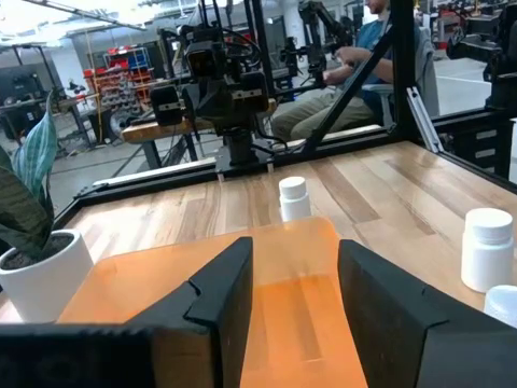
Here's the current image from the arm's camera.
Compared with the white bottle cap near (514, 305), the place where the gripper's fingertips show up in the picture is higher.
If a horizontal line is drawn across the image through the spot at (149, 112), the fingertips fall below it.
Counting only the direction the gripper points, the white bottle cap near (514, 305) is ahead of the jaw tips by 109 mm.
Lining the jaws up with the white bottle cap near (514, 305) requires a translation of 164 mm to the right and 101 mm down.
